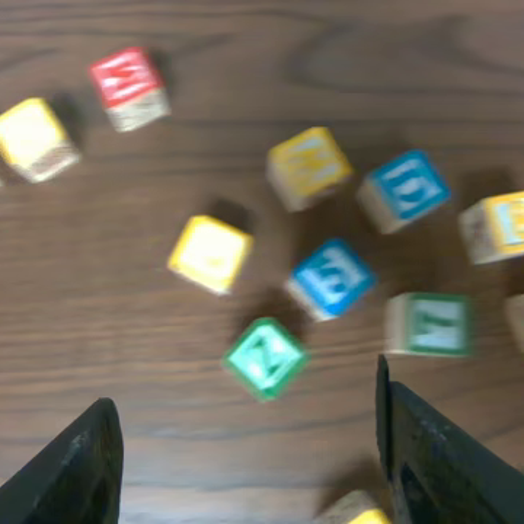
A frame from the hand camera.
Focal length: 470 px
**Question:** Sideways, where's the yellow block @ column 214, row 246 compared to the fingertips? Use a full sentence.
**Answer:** To be in line with the yellow block @ column 214, row 246, the fingertips should slide 12 mm left.

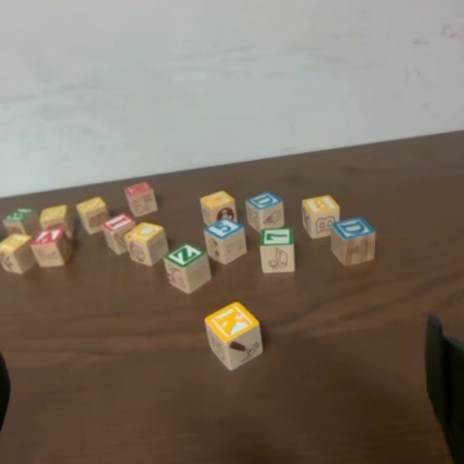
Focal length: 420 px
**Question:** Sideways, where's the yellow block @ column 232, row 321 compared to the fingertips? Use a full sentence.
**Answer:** To be in line with the yellow block @ column 232, row 321, the fingertips should slide 15 mm right.

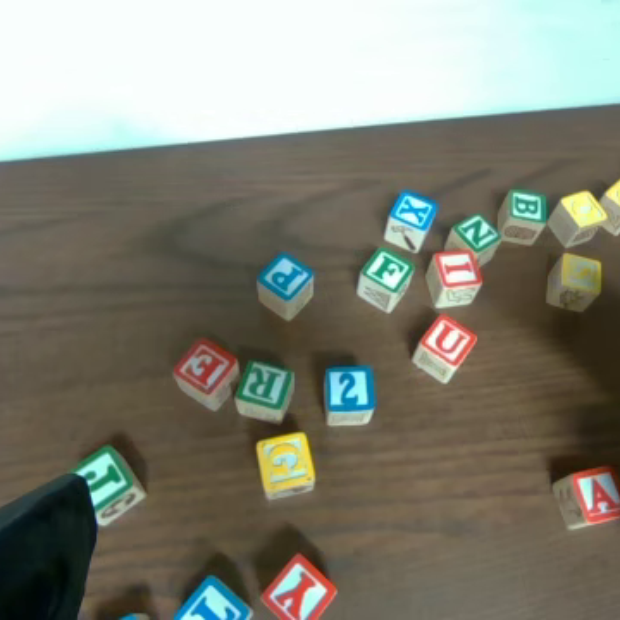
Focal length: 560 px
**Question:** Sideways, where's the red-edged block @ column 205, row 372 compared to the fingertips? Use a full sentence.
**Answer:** To be in line with the red-edged block @ column 205, row 372, the fingertips should slide 95 mm left.

